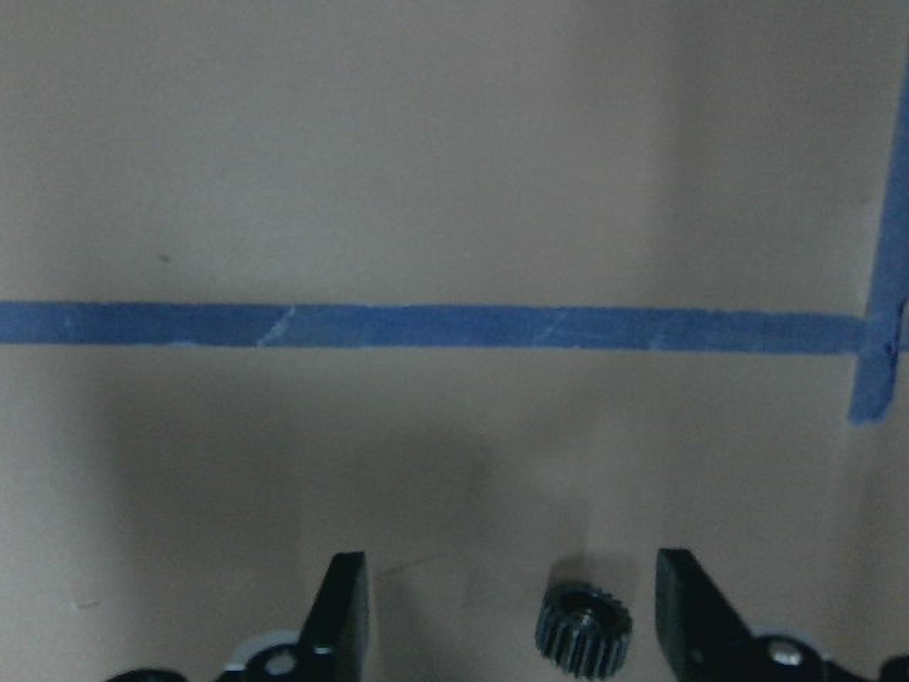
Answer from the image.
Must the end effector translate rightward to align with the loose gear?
yes
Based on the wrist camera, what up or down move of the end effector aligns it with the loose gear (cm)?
down: 0.9 cm
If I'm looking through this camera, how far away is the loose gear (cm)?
15.4 cm
